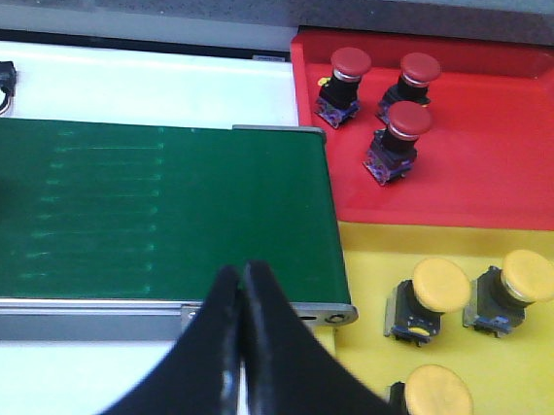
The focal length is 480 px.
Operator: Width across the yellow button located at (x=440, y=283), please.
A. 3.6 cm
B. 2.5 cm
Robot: A
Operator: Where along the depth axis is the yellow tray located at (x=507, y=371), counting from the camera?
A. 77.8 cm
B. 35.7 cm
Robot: B
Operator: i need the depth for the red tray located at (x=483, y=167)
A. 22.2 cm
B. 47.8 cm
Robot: B
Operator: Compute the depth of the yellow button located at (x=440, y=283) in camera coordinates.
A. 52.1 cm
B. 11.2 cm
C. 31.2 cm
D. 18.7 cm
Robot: C
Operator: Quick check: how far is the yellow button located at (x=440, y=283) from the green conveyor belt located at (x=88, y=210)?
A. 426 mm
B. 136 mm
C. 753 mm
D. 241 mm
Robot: D
